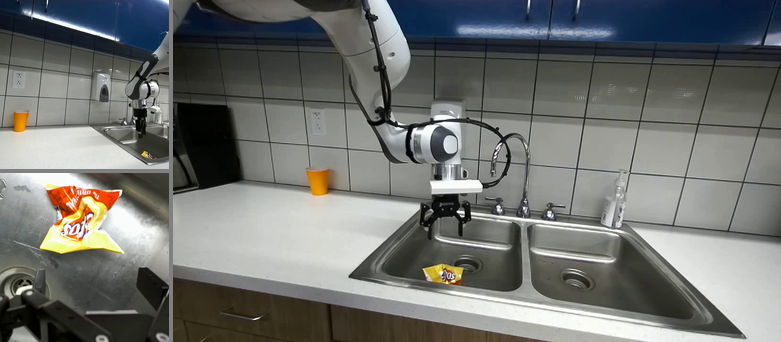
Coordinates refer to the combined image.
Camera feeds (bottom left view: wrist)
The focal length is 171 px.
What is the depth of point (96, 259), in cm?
31.9
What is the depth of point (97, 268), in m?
0.323
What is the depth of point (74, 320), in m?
0.081
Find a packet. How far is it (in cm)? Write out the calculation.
Pixel: (81, 223)
Edges: (81, 250), (86, 189)
Size in the image = √((86 − 81)² + (250 − 189)²) = 61 px
Actual size ≈ 8.9 cm
Distance = focal length × actual size ÷ size in the image = 171 × 8.9 ÷ 61 = 24.9 cm
